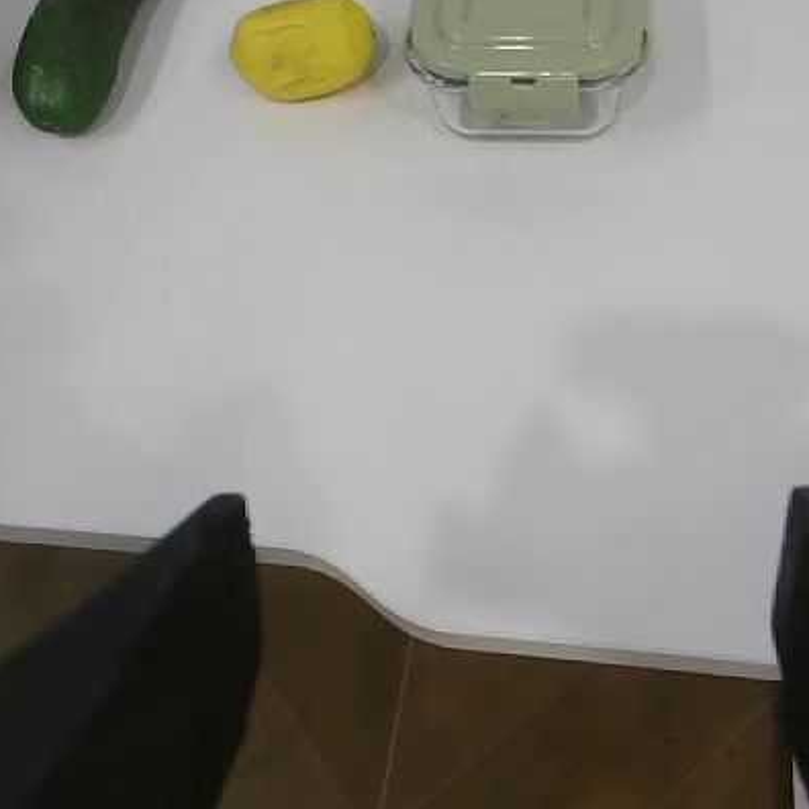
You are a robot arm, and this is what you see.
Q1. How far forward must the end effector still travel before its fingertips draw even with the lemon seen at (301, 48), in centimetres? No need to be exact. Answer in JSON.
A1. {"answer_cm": 39}

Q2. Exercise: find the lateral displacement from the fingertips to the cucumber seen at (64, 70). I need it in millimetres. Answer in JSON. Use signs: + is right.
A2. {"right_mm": -200}

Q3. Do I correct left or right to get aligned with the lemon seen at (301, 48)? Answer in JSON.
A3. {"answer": "left"}

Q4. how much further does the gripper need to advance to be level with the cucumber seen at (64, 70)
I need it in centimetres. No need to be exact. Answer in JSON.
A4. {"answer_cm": 39}

